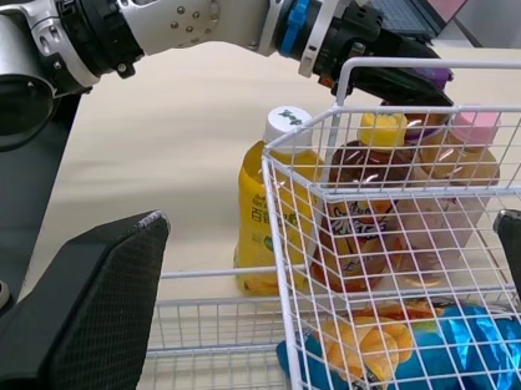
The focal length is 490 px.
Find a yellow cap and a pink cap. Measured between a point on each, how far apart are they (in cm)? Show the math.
Yellow cap: pixel (380, 131), depth ~ 30.7 cm
Pink cap: pixel (475, 128), depth ~ 31.9 cm
Gap across the image ~ 6.4 cm
Depth gap = 31.9 - 30.7 = 1.2 cm
Total distance = sqrt(gap across the image**2 + depth gap**2) = sqrt(6.4**2 + 1.2**2) = 6.5 cm
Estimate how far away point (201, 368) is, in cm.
33.0
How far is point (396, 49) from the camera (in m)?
0.352
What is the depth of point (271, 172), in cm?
23.2
